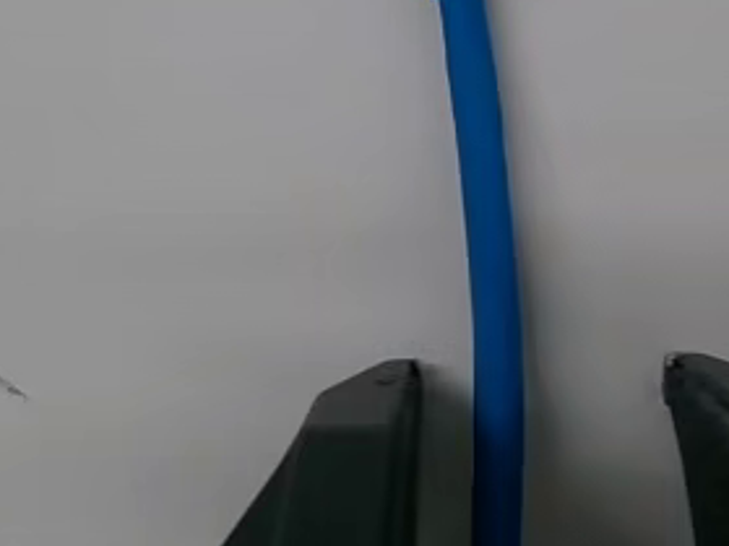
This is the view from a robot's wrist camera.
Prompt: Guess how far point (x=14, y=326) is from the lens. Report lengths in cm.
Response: 12

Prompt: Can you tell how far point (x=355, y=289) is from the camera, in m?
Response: 0.11

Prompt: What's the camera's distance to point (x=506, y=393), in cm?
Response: 9

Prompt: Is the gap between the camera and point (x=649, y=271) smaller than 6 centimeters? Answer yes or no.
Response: no

